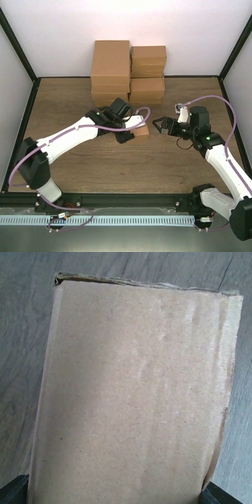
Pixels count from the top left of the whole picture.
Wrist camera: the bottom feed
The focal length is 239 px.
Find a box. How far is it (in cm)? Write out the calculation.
Pixel: (134, 405)
Edges: (38, 407), (222, 429)
Size in the image = √((222 − 38)² + (429 − 407)²) = 185 px
Actual size ≈ 6.0 cm
Distance from the camera = focal length × actual size / size in the image = 239 × 6.0 / 185 = 7.8 cm
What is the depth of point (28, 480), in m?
0.089
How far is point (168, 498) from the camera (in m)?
0.076
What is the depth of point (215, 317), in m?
0.075
